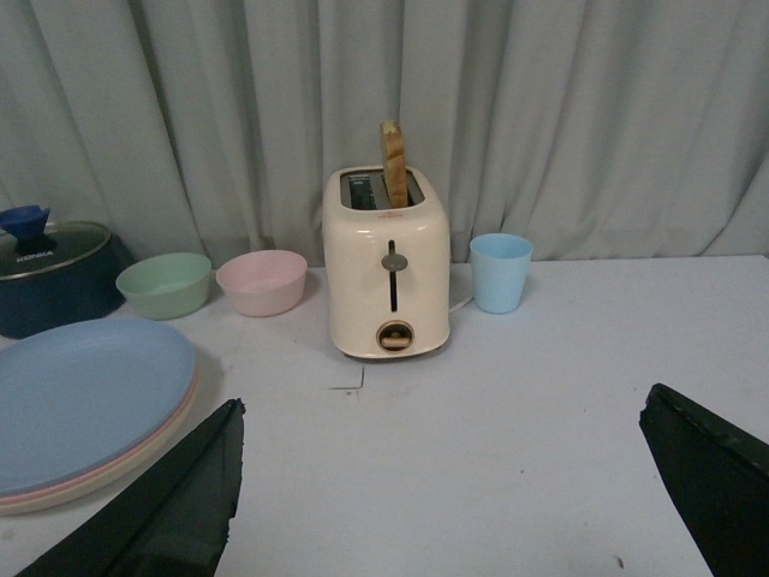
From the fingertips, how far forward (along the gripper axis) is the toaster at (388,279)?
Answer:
0.33 m.
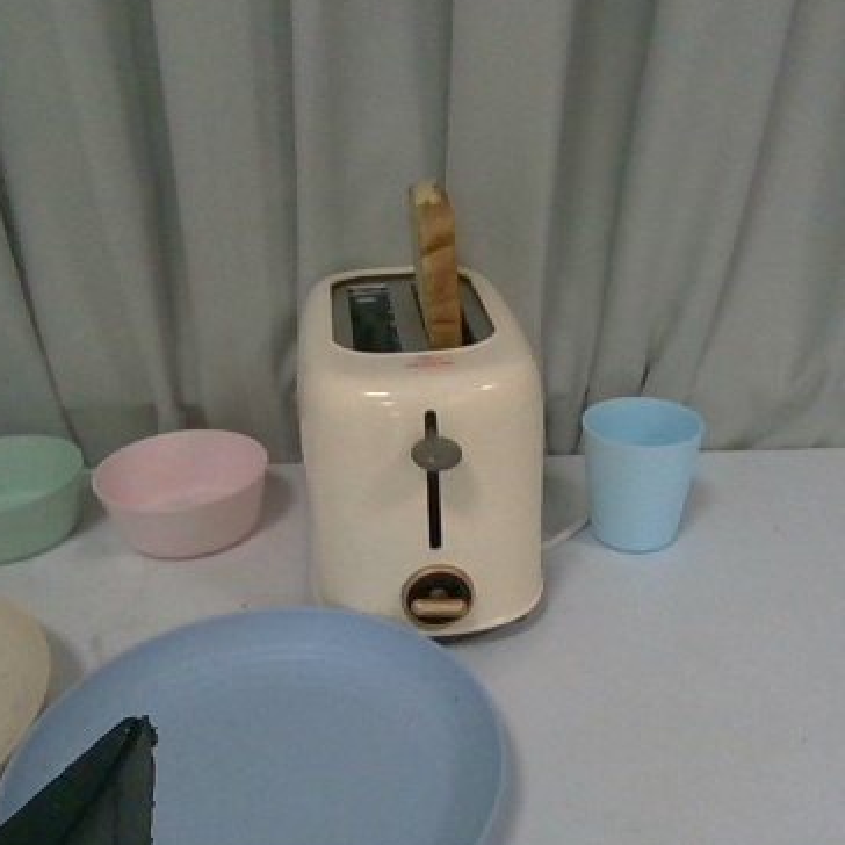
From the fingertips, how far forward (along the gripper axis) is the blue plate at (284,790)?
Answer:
0.23 m.
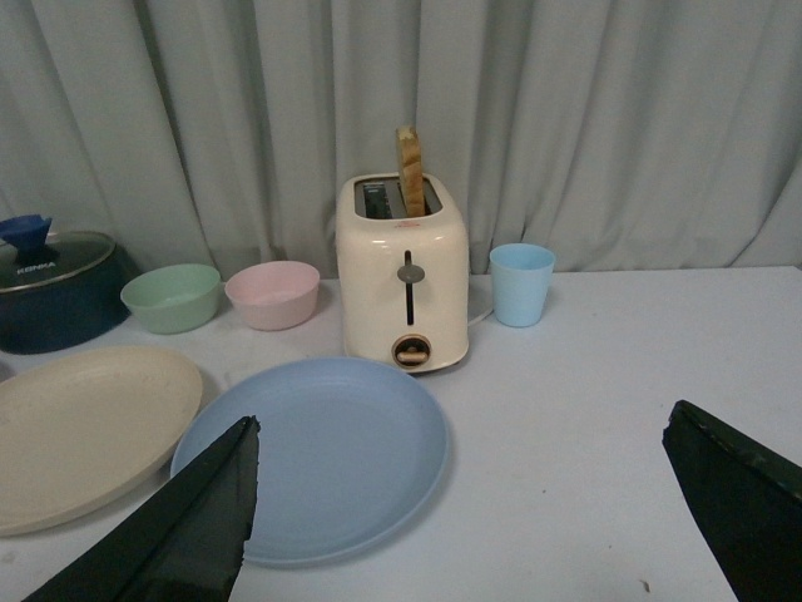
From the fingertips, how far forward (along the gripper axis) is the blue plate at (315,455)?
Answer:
0.23 m.
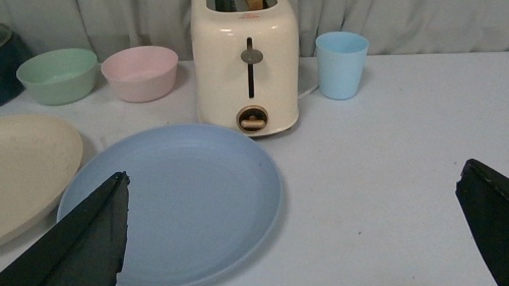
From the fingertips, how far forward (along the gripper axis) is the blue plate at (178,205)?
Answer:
0.23 m.
